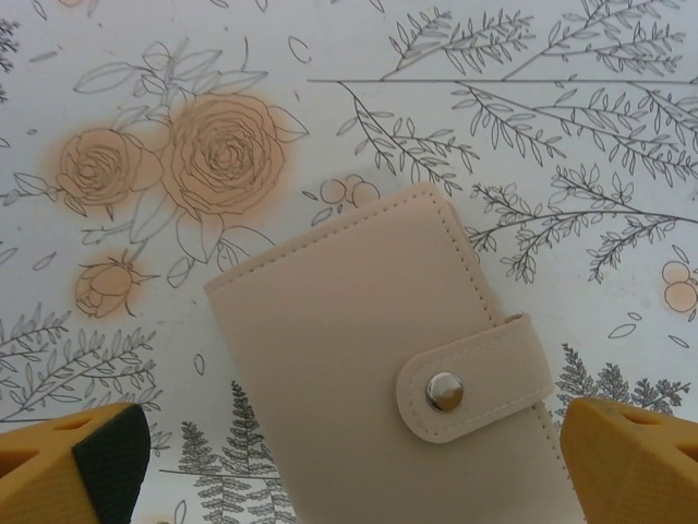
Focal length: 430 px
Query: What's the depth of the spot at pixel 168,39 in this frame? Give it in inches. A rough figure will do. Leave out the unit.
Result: 6
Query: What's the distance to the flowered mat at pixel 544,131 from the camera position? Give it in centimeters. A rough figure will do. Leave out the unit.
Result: 14
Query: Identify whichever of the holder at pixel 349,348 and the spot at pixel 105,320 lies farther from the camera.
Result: spot at pixel 105,320
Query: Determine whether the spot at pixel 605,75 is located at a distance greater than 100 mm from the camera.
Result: yep
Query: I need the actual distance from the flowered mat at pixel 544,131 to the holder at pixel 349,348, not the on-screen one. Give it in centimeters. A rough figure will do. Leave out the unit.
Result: 10
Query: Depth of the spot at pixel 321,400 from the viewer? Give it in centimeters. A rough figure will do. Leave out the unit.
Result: 11
